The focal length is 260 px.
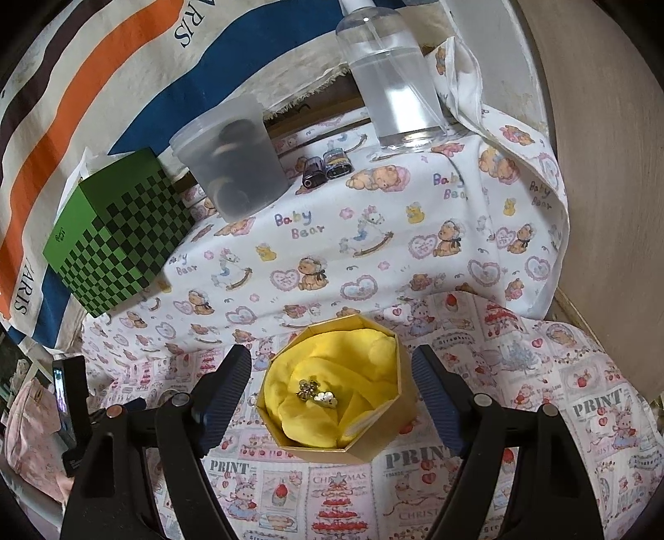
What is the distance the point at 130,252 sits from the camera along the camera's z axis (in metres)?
0.192

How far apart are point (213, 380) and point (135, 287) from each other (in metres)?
0.216

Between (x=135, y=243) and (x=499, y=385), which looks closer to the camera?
(x=499, y=385)

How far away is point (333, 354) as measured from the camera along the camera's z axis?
22.3cm

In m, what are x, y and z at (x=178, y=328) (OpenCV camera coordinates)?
(-0.205, 0.065, 0.291)

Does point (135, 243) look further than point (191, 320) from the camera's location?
No

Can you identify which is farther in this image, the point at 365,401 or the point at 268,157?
the point at 268,157

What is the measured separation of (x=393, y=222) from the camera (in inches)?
8.00

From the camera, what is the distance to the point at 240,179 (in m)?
0.204

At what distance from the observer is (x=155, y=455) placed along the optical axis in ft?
0.661

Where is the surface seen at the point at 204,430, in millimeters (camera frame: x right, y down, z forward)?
(-40, 47, 63)

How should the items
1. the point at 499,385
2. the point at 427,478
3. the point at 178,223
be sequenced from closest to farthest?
1. the point at 427,478
2. the point at 499,385
3. the point at 178,223

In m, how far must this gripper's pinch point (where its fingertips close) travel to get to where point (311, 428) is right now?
0.065

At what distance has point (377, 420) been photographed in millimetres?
139

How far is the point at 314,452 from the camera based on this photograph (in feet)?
0.453

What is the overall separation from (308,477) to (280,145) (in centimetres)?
33.9

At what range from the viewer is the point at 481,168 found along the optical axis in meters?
0.174

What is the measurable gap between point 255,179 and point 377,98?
0.135m

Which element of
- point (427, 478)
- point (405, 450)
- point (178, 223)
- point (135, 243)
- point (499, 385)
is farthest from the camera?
point (178, 223)

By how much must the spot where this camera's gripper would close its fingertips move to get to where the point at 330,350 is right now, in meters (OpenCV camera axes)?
(-0.003, 0.027, 0.097)

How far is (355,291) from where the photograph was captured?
251 millimetres

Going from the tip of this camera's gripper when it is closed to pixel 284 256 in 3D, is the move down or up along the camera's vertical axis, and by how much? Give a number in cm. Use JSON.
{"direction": "up", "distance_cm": 5.8}

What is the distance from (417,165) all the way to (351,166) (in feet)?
0.188

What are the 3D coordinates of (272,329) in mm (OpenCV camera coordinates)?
(-69, 57, 285)

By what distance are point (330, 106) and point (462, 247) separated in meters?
0.236

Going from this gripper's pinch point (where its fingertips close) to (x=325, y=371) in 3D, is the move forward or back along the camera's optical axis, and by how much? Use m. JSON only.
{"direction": "forward", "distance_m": 0.083}

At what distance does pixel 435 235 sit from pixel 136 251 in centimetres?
29.2
